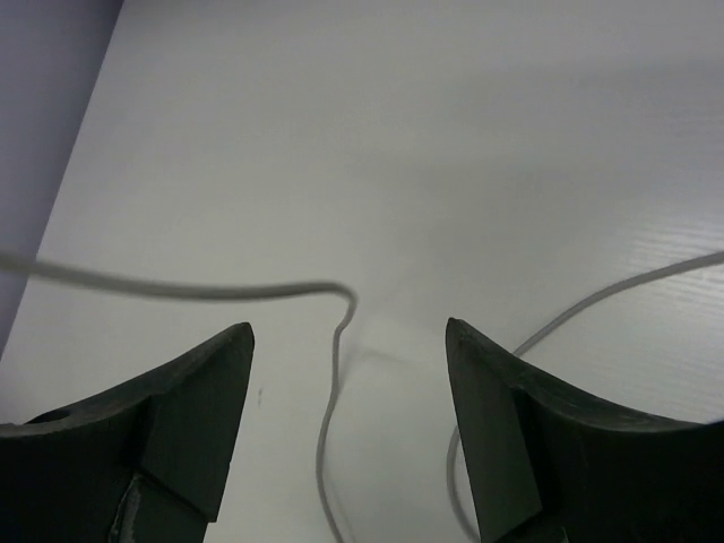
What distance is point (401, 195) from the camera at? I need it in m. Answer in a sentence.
The z-distance from the camera to point (401, 195) is 0.301 m.
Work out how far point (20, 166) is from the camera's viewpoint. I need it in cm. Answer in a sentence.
The depth of point (20, 166) is 59.6 cm.
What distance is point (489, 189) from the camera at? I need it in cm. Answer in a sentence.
Point (489, 189) has a depth from the camera of 26.9 cm.
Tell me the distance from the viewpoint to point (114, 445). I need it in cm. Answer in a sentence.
Along the camera's viewing axis, point (114, 445) is 6.8 cm out.
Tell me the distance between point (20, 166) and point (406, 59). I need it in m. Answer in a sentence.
The 3D distance between point (20, 166) and point (406, 59) comes to 0.564 m.
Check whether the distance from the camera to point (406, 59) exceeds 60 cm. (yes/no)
No
